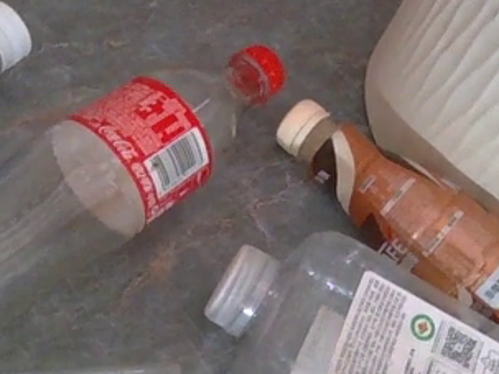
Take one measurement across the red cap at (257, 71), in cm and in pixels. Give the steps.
Physical size ≈ 2.9 cm
Opposite edges: (239, 53), (277, 91)
Size in pixels = √((277 - 239)² + (91 - 53)²) = 54 px
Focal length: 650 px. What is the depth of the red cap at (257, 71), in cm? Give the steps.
Distance from the camera = focal length · physical size / size in pixels = 650 · 2.9 / 54 = 34.9 cm
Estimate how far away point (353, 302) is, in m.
0.299
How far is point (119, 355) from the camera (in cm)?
29.9
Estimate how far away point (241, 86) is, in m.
0.348
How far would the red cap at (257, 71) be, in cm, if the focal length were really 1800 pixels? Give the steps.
Distance from the camera = focal length · physical size / size in pixels = 1800 · 2.9 / 54 = 96.7 cm
